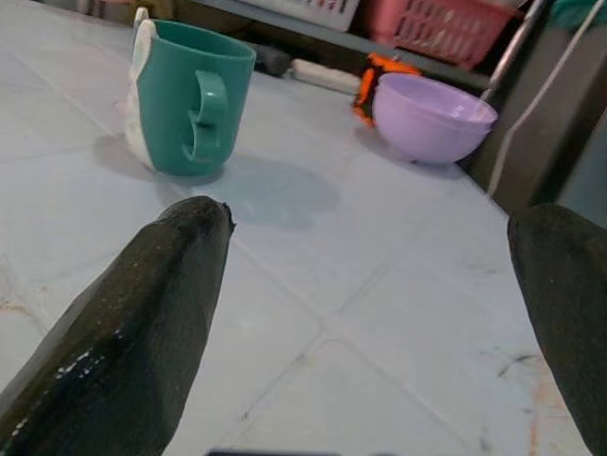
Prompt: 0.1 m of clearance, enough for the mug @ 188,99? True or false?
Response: True

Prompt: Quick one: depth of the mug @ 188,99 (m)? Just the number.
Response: 0.277

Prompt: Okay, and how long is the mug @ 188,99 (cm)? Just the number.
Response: 11.0

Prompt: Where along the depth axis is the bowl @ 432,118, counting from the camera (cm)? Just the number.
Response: 46.2

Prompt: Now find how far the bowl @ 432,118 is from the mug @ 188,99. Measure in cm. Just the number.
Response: 27.7

